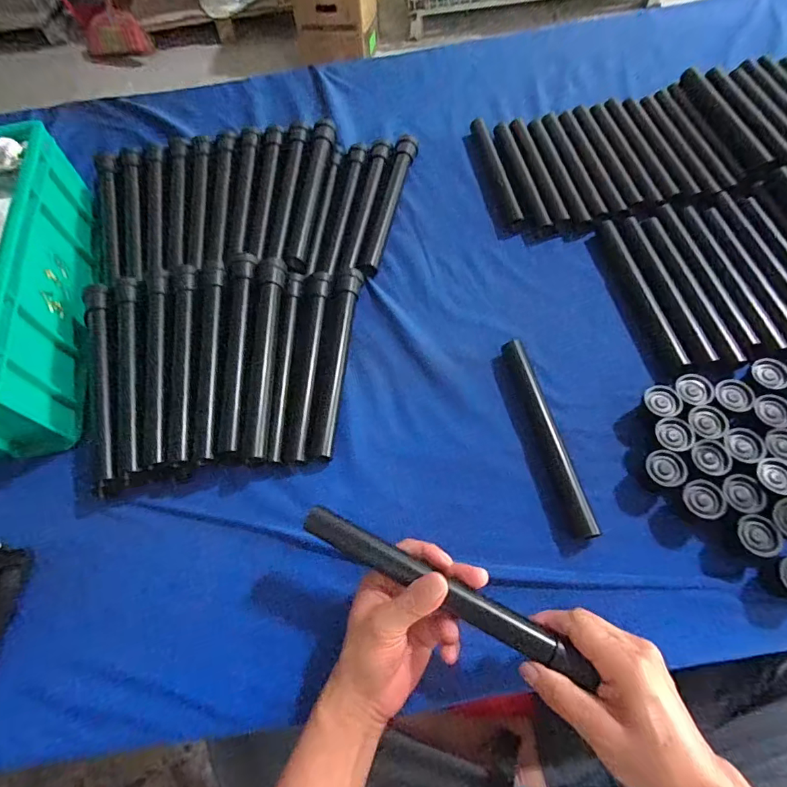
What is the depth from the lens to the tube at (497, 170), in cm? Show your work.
Edge pixels: (472, 122), (517, 233)
Real size parallel to the image plane: about 17.4 cm
Apparent size = sqrt((517 - 472)^2 + (233 - 122)^2) = 120 px
Focal length: about 460 px
Distance = focal length * real size / apparent size = 460 * 17.4 / 120 = 66.7 cm
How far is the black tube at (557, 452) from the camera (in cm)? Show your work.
Edge pixels: (505, 342), (588, 540)
Real size parallel to the image plane: about 22.7 cm
Apparent size = sqrt((588 - 505)^2 + (540 - 342)^2) = 215 px
Distance = focal length * real size / apparent size = 460 * 22.7 / 215 = 48.6 cm
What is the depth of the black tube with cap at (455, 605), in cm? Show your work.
Edge pixels: (306, 517), (599, 678)
Real size parallel to the image plane: about 26.4 cm
Apparent size = sqrt((599 - 306)^2 + (678 - 517)^2) = 334 px
Distance = focal length * real size / apparent size = 460 * 26.4 / 334 = 36.4 cm
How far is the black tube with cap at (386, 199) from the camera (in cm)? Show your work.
Edge pixels: (410, 136), (363, 275)
Real size parallel to the image plane: about 20.8 cm
Apparent size = sqrt((410 - 363)^2 + (275 - 136)^2) = 147 px
Distance = focal length * real size / apparent size = 460 * 20.8 / 147 = 65.1 cm
